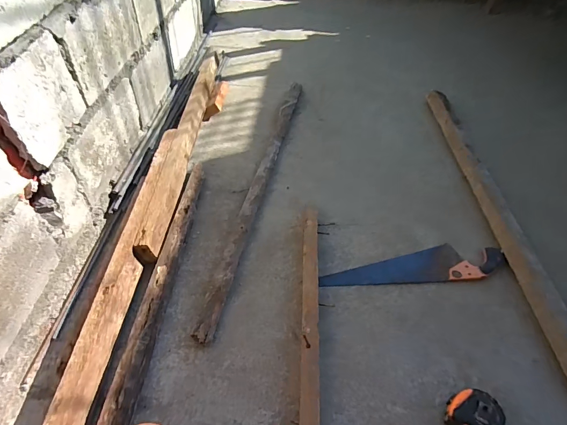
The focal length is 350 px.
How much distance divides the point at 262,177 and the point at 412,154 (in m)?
0.499

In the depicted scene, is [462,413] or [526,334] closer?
[462,413]

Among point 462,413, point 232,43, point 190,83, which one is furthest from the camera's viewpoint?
point 232,43

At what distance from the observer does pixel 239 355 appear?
733 millimetres

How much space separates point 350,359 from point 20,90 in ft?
2.758

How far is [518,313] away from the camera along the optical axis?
838mm

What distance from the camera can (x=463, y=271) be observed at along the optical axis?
35.81 inches

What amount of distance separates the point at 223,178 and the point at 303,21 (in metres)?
1.566

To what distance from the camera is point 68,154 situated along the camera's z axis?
0.784m

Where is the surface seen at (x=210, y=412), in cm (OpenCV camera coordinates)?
(-14.0, 37.7, 64.9)

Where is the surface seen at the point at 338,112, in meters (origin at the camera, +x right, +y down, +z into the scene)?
(0.208, -0.397, 1.438)

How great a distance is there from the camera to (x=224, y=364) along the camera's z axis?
71.5cm

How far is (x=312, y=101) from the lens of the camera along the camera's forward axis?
4.910 ft

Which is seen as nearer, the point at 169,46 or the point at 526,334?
the point at 526,334

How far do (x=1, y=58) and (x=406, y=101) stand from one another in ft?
4.714

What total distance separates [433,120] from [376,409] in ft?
3.510

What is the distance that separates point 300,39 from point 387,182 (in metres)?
1.219

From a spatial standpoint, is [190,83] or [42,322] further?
[190,83]

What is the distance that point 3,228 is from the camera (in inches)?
23.57

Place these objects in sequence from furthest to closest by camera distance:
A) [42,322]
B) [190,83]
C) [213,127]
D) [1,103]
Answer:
1. [190,83]
2. [213,127]
3. [42,322]
4. [1,103]

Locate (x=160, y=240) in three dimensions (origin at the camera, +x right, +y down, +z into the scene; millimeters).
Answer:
(-311, 69, 852)

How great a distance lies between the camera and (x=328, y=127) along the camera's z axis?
1.344m

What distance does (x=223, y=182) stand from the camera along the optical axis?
3.622 feet
